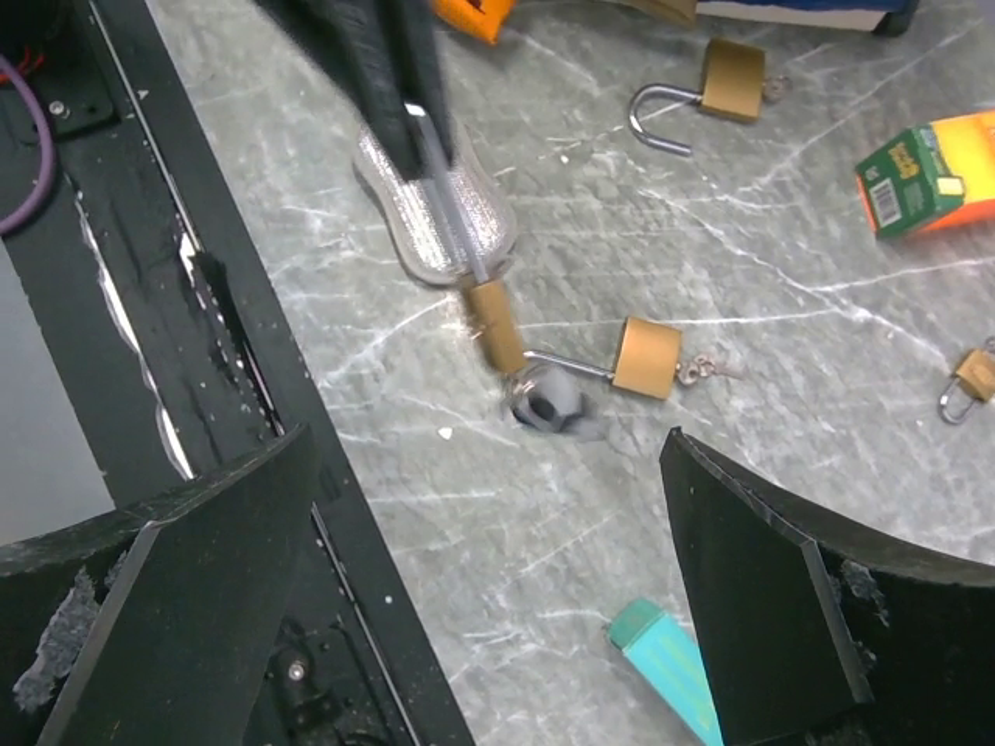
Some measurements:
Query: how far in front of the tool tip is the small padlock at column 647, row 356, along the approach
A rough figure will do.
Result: Looks like 9in.
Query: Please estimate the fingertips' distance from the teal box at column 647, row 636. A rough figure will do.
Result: 12in.
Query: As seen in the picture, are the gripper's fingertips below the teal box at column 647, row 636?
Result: No.
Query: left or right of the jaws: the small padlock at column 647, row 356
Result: Right!
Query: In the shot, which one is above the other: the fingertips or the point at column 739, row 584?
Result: In the shot, the fingertips are above the point at column 739, row 584.
